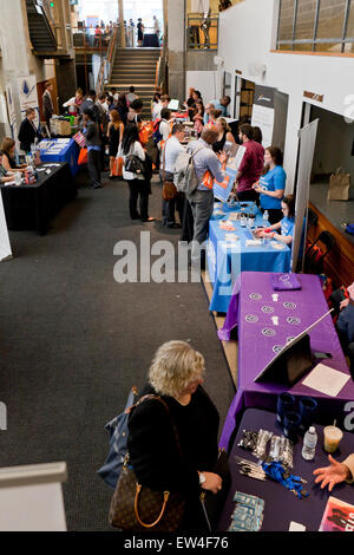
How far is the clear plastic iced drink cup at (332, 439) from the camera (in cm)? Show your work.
Opposite edges: (332, 425), (332, 453)
Physical span ≈ 13.2 cm
Span in the image = 453 − 425 = 28 px
Focal length ≈ 460 px
Distance = focal length × physical span ÷ span in the image = 460 × 13.2 ÷ 28 = 216.9 cm
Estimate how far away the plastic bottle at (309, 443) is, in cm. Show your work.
Opposite edges: (312, 426), (306, 461)
Physical span ≈ 16.5 cm
Span in the image = √((312 − 306)² + (461 − 426)²) = 36 px
Distance = focal length × physical span ÷ span in the image = 460 × 16.5 ÷ 36 = 210.8 cm
